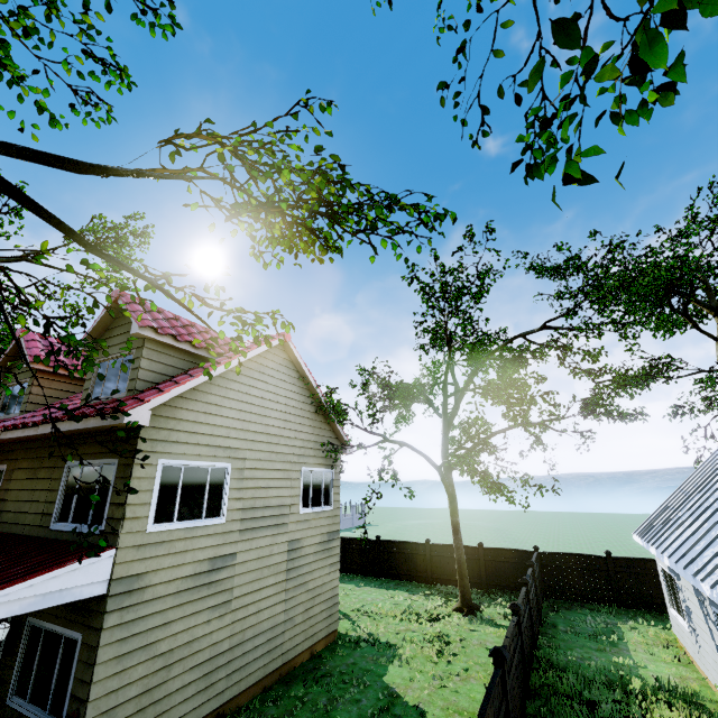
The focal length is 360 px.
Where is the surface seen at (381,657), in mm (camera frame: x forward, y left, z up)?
(10672, -684, -8888)

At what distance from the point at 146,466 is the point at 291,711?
654 centimetres

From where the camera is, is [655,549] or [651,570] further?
[651,570]

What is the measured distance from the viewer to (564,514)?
6116 cm

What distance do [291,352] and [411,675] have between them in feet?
32.0

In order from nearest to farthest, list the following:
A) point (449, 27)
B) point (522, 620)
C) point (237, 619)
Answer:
point (449, 27), point (237, 619), point (522, 620)

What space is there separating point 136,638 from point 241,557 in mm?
2678

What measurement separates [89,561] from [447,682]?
29.8ft

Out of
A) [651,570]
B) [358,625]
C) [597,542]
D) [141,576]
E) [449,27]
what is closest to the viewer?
[141,576]

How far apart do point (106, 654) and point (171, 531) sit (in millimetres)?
2047

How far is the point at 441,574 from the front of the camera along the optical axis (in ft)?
59.8

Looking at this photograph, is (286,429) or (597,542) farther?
(597,542)

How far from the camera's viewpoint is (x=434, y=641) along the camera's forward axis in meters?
11.8

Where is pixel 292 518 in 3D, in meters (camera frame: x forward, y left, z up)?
(10.94, 2.03, -4.87)

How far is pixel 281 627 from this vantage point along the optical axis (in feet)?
32.3

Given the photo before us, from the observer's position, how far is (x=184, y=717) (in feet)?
23.6

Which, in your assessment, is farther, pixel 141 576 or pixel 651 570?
pixel 651 570

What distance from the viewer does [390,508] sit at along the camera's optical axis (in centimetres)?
7612

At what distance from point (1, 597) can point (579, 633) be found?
15476 millimetres

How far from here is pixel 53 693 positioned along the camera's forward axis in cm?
636

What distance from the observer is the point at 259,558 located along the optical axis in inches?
377

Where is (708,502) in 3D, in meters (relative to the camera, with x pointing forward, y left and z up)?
(9.59, -9.33, -3.82)

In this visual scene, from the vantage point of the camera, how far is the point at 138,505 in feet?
23.1
